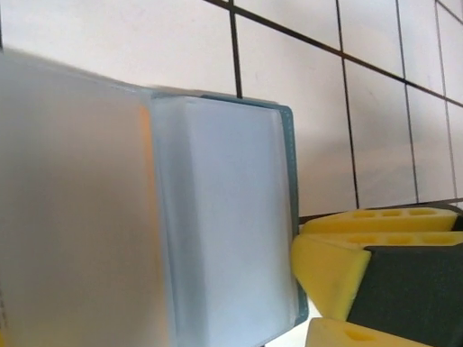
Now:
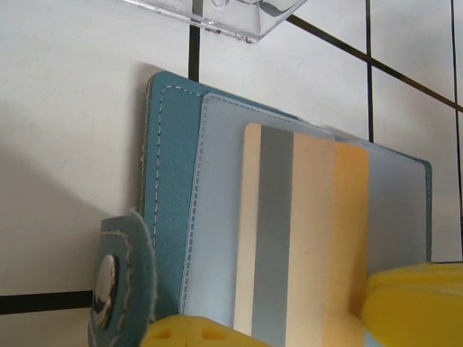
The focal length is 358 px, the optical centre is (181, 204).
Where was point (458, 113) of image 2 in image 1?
[345, 61]
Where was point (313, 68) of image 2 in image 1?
[158, 16]
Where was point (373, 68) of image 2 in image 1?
[237, 16]
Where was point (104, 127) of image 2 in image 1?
out of view
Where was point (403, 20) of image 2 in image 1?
out of view
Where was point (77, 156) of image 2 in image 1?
out of view
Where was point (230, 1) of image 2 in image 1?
out of view
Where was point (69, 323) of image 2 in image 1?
out of view
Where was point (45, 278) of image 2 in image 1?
out of view
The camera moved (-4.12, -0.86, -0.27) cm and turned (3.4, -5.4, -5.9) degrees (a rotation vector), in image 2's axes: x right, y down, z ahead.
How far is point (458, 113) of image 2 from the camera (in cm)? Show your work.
Same point in image 1: (345, 61)
Lens distortion: too large to triangulate
Depth ≈ 22.1 cm
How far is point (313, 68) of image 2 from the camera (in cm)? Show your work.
Same point in image 1: (158, 16)
Lens distortion: small
With the camera's turn undone = (158, 16) rotated by (-3.4, 5.4, 5.9) degrees = (210, 43)
Parallax in x = 210 - 313 = -103 px
Pixels from centre = 210 - 181 = 29 px
Depth = (focal length × move right - pixels from centre × move ahead) / parallax = (358 × (-4.12) - 29 × (-0.27)) / (-103) = (-1474.96 - (-7.83)) / (-103) = -1467.13 / (-103) = 14.2 cm
